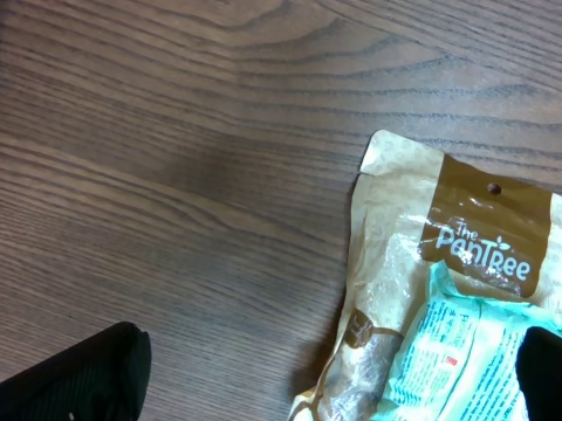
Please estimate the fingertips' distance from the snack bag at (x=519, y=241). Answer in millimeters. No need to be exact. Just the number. 157
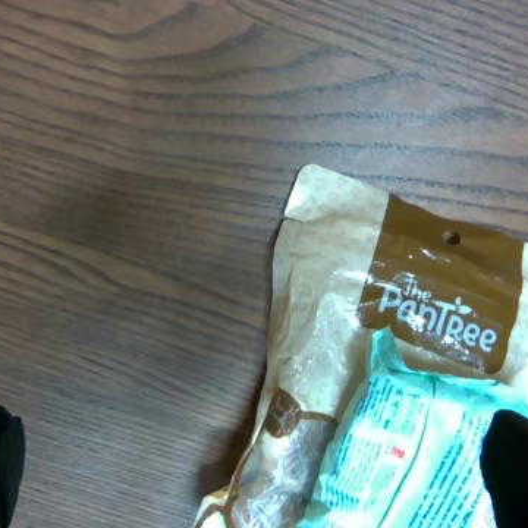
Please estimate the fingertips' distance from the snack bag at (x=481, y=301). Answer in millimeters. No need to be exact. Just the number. 157
